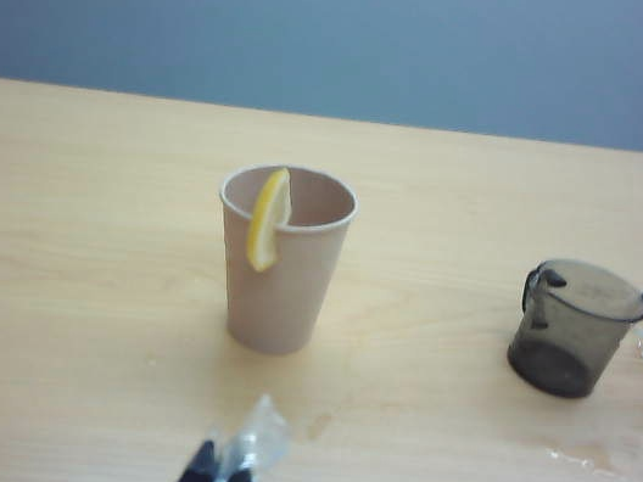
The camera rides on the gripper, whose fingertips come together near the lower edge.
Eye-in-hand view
1. how far sideways is the slice seen at (268, 220) from the tool tip
Reply in plain English.
From here, 0.6 centimetres right.
2. How far forward is the slice seen at (268, 220), measured from the fingertips along where the gripper points? Reply in plain English.
About 15.7 centimetres, forward only.
